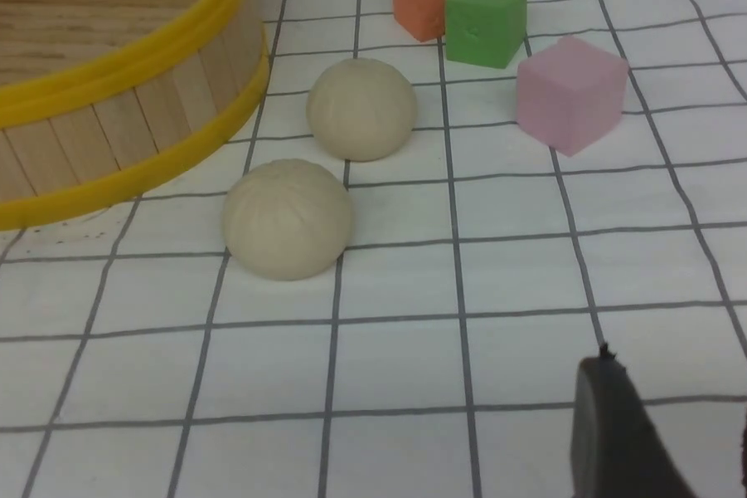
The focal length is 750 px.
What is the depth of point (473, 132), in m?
0.35
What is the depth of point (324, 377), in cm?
25.7
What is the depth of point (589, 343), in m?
0.26
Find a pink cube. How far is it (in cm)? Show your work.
Location: (570, 77)
Endpoints: (517, 72), (620, 118)
Apparent size = √((620 − 517)² + (118 − 72)²) = 113 px
Real size ≈ 5.1 cm
Depth = focal length × real size / apparent size = 750 × 5.1 / 113 = 33.8 cm
